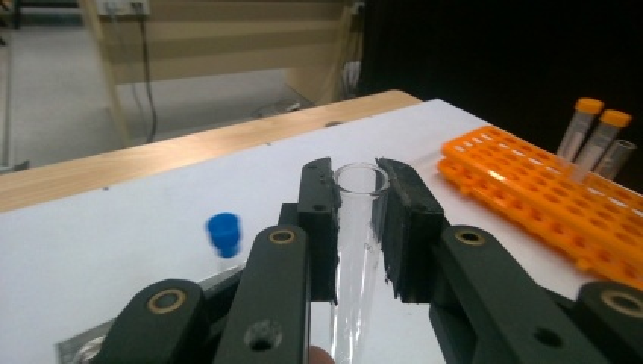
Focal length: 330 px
**Question:** length the blue-capped tube please
Answer in a sentence.
**Answer:** Based on the photo, the length of the blue-capped tube is estimated at 2.2 cm.

**Question:** Estimate the blue-capped tube's real width, not how big it looks in the image. Answer in a sentence.
**Answer:** The span of the blue-capped tube from edge to edge is 1.4 cm.

**Question:** Checking: how far is the blue-capped tube from my camera right now? Answer in a sentence.
**Answer:** The distance between the lens and the blue-capped tube is 15.7 cm.

